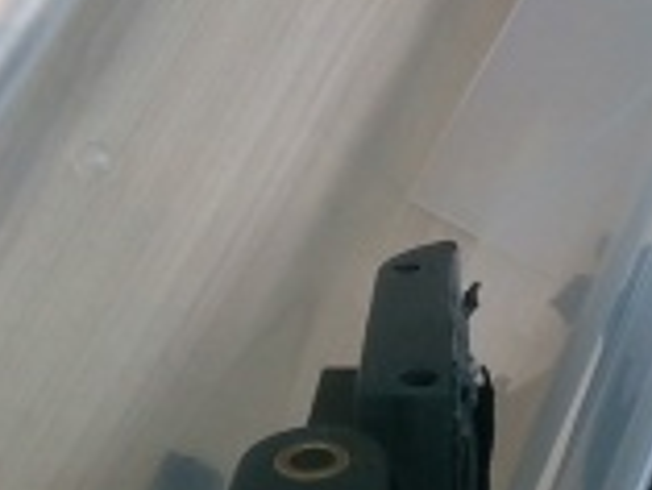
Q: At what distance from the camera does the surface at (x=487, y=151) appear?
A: 175 mm
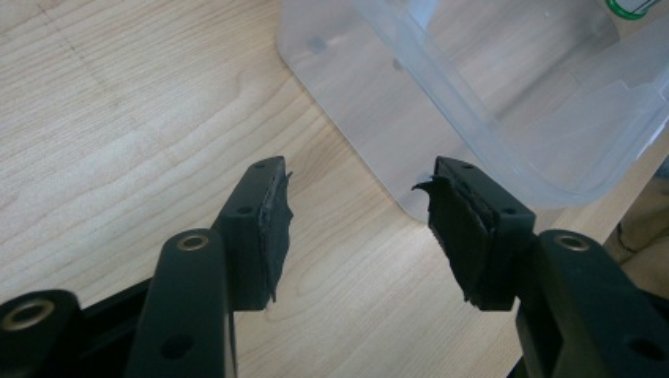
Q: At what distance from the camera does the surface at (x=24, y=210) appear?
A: 171 mm
